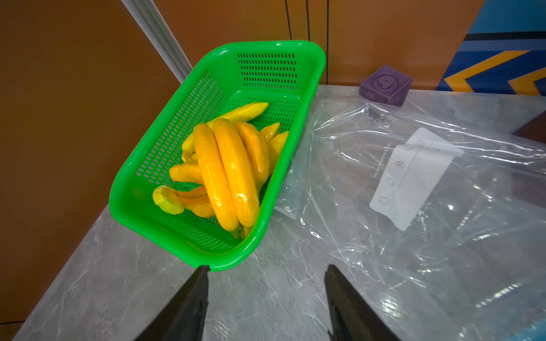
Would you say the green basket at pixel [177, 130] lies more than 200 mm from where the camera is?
Yes
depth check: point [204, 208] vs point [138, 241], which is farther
Point [138, 241]
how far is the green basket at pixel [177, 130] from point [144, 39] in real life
275 mm
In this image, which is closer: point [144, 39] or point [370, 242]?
Point [370, 242]
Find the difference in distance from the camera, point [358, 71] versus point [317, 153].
60 mm
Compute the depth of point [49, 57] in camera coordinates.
339 mm
